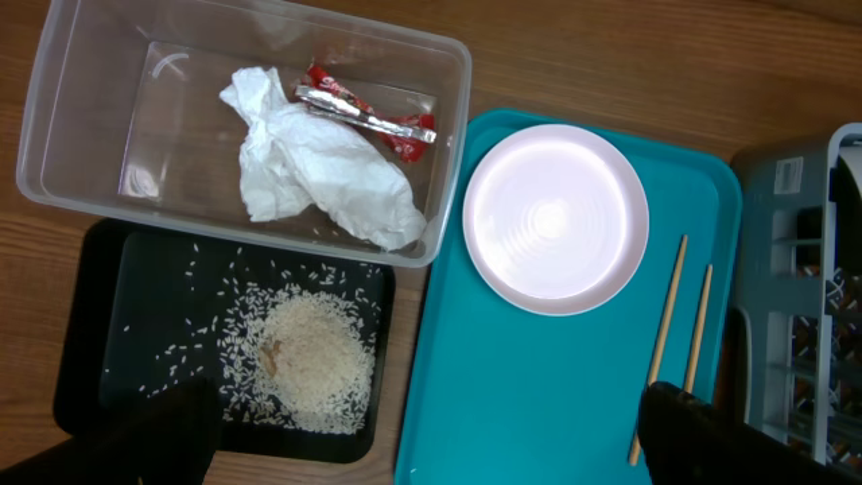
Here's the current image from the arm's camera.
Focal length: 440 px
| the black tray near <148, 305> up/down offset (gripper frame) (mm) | 158 down |
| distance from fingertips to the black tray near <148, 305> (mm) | 411 |
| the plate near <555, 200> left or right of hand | right |
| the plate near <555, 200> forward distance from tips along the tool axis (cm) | 34.9 |
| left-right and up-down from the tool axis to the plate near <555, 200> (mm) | 123 right, 83 down |
